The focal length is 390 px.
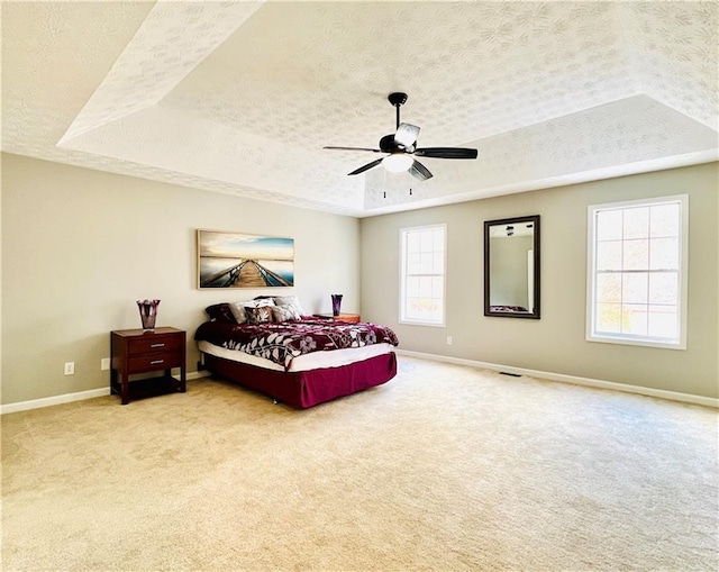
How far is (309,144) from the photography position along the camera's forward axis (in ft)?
15.5

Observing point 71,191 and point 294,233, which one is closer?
point 71,191

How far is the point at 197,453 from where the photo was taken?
279cm

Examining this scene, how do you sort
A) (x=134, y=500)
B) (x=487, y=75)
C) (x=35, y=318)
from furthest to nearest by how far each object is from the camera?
1. (x=35, y=318)
2. (x=487, y=75)
3. (x=134, y=500)

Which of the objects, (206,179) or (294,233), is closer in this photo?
(206,179)

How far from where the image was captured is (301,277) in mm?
6164

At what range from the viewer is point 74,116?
2.89 m

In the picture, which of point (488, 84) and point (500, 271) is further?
point (500, 271)

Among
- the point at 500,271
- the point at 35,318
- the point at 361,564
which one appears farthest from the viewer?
the point at 500,271

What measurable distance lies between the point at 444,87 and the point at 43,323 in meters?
4.41

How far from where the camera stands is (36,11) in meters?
1.72

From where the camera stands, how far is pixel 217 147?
14.3ft

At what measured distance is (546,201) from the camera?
16.4ft

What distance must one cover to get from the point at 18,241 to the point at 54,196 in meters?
0.55

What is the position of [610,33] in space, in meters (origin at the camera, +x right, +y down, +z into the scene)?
(1.71, -1.72, 2.64)

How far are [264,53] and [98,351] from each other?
3471mm

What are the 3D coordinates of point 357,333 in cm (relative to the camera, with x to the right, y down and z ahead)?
(-2, 51, 423)

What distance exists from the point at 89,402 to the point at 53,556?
258 centimetres

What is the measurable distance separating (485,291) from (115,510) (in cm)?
479

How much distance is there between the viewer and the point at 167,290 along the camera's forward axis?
471 cm

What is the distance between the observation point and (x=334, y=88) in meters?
3.36

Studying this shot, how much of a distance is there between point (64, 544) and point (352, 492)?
56.1 inches

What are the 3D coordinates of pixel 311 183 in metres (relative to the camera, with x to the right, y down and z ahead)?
(-0.67, -1.43, 5.43)
